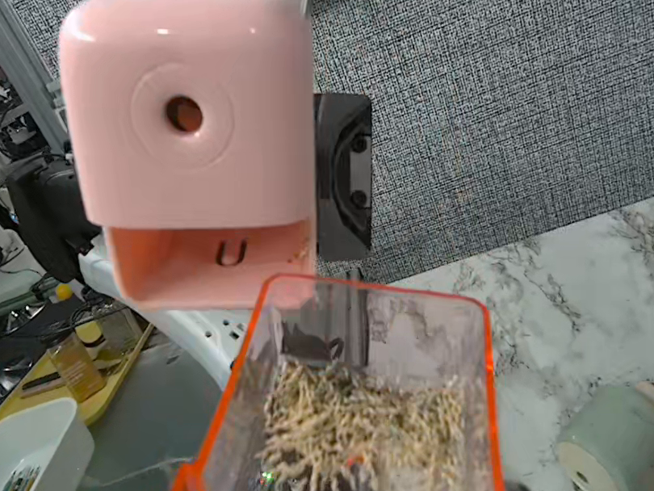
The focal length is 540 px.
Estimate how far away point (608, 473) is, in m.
0.36
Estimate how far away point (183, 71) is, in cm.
11.2
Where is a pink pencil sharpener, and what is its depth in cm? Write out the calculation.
Location: (183, 56)
Edge pixels: (74, 147), (313, 139)
Size in pixels = sqrt((313 - 74)**2 + (147 - 139)**2) = 239 px
Actual size ~ 5.3 cm
Distance from the camera = focal length * actual size / size in pixels = 540 * 5.3 / 239 = 12.0 cm
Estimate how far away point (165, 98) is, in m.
0.11
